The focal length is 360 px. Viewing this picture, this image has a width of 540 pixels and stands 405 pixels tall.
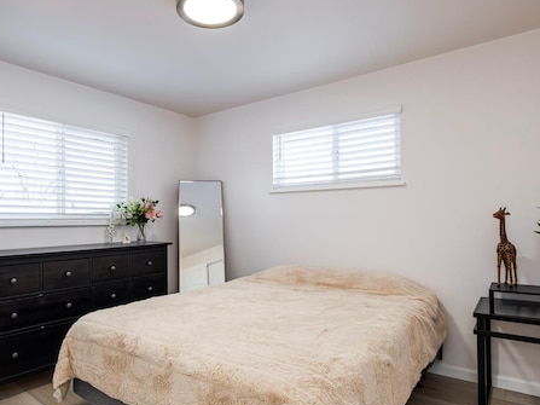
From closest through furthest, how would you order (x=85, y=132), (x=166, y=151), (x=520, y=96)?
(x=520, y=96) → (x=85, y=132) → (x=166, y=151)

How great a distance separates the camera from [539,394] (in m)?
2.65

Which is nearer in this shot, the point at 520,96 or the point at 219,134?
the point at 520,96

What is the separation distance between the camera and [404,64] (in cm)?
322

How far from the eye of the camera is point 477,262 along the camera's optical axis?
2.89m

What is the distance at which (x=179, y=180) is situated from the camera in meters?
4.37

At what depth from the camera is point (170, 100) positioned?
12.8ft

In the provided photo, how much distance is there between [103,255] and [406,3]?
2.86m

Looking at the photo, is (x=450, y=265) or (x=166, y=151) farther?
(x=166, y=151)

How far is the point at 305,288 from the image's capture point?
3.16 meters

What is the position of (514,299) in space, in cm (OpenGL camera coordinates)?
(172, -70, -278)

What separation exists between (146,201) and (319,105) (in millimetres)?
2000

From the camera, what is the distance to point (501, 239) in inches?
104

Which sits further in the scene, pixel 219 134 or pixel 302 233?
pixel 219 134

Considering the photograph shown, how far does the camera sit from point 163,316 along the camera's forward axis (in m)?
2.12

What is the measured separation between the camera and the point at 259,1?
219 cm

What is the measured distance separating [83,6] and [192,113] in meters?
2.30

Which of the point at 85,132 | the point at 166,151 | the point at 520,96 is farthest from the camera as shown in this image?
the point at 166,151

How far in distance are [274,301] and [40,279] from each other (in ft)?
5.77

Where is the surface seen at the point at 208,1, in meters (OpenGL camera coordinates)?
(-0.36, 1.14, -2.08)

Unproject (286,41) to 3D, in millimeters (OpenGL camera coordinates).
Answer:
(107, 1160, -2705)

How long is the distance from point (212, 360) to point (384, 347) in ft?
2.81

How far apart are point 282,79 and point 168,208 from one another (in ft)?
6.38
